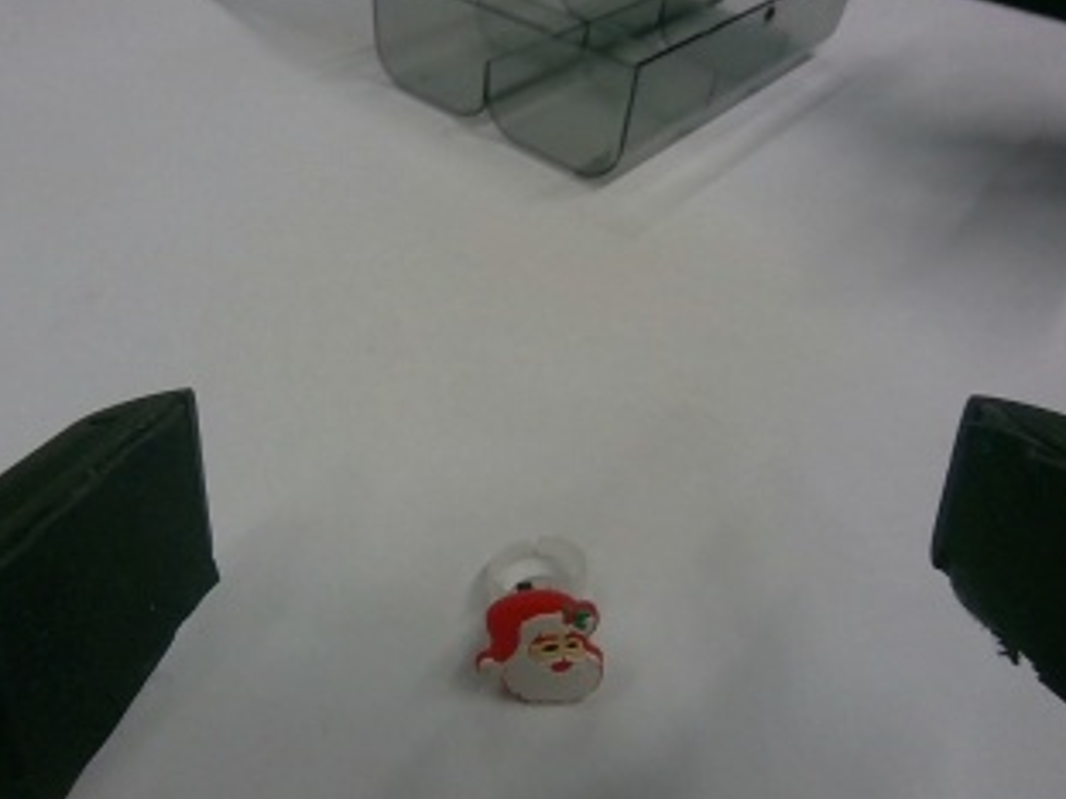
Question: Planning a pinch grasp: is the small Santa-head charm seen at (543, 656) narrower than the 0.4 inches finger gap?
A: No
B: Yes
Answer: A

